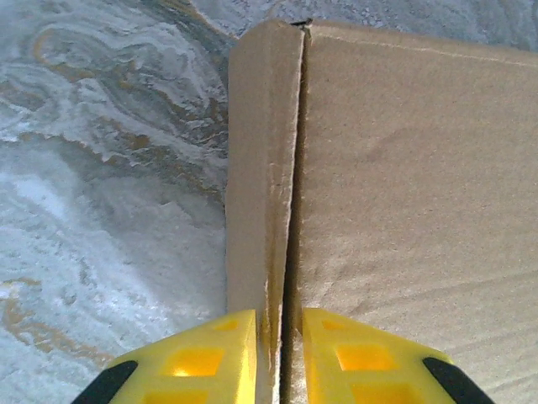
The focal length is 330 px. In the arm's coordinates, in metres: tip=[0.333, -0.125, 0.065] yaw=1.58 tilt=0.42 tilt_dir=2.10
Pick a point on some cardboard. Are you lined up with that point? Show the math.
Cardboard: pixel (382, 193)
Where the gripper would land: (277, 326)
Gap right in the picture: about 0.043 m
Gap up in the picture: about 0.033 m
Picture right, in the arm's axes = (cos(yaw), sin(yaw)) = (cos(1.58), sin(1.58)) = (-0.009, 1.000)
Picture up, in the arm's axes = (-sin(yaw), cos(yaw)) = (-1.000, -0.009)
Move = gap right * picture right + gap up * picture up = 0.043 * (-0.009, 1.000) + 0.033 * (-1.000, -0.009) = (-0.033, 0.043) m
New position = tip + move = (0.333, -0.125) + (-0.033, 0.043) = (0.300, -0.082) m
Length of the move = sqrt((-0.033)^2 + 0.043^2) = 0.054 m
Lined up (within 0.02 m)? 0.054 >= 0.02, so no
